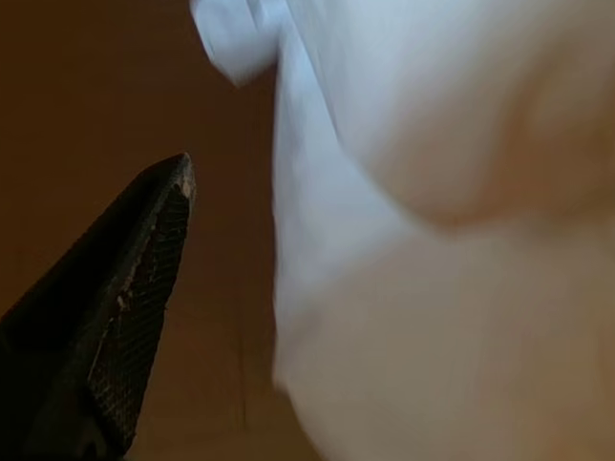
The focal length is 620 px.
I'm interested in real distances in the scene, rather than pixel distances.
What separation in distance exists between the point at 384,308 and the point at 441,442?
5.9 centimetres

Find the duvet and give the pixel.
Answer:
[481,40]

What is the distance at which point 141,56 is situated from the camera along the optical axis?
1006mm

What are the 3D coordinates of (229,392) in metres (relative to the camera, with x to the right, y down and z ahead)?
(-0.094, 0.203, 0.803)

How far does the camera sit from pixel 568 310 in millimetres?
251

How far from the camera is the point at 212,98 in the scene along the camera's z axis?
0.97 meters

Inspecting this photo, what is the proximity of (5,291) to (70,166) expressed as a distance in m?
0.20

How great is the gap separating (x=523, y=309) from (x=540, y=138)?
0.08 m

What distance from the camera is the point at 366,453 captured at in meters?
0.27

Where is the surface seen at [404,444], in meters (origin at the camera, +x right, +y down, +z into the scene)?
(0.041, 0.089, 0.258)

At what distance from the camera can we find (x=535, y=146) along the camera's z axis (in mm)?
207

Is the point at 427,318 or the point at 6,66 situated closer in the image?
the point at 427,318

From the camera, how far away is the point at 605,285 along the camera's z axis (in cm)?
25.1

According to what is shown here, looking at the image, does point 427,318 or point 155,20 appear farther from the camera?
point 155,20

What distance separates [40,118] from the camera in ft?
3.21

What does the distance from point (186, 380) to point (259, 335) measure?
4.13 inches

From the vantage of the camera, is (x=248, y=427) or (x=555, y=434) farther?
(x=248, y=427)

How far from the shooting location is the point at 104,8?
103.7 cm
